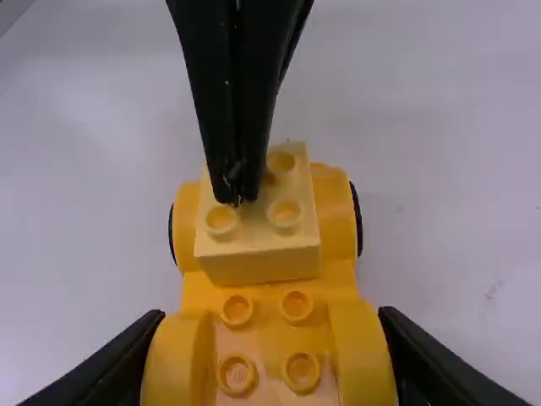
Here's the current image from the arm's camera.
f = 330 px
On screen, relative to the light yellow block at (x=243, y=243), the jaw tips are lower.
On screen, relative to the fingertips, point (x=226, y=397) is lower.
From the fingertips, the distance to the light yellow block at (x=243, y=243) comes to 3 centimetres.
